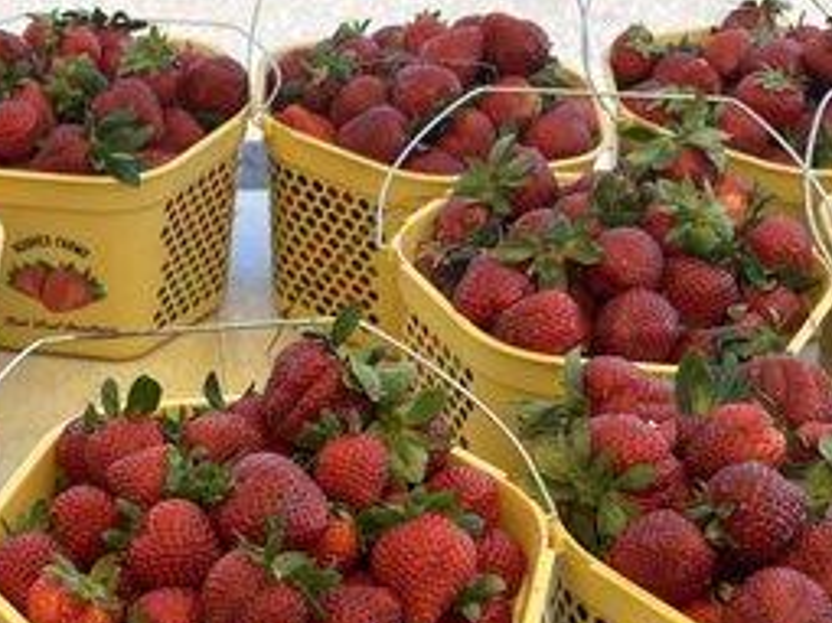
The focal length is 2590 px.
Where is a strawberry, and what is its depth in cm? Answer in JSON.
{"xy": [259, 598], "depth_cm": 95.7}
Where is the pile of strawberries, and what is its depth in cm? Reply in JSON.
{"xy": [272, 552], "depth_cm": 96.2}
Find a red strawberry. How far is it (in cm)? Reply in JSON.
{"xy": [784, 621], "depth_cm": 95.2}
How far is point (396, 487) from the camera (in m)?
1.019
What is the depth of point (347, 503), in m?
1.007
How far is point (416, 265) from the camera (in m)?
1.272
